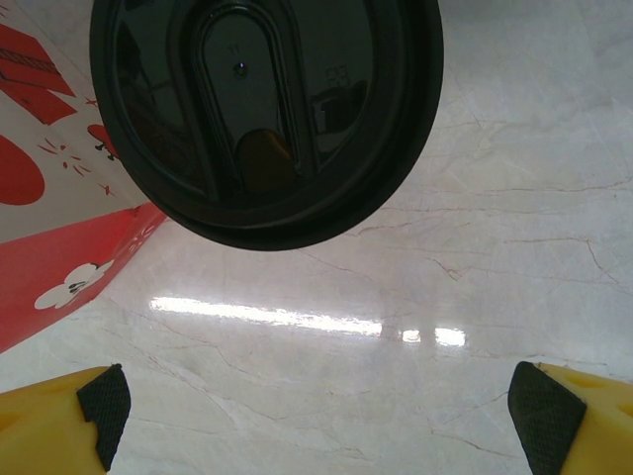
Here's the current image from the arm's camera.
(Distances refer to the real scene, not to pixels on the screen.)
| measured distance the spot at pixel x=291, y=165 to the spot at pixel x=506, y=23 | 150 mm |
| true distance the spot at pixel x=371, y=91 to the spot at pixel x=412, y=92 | 11 mm |
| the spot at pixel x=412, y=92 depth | 85 mm |
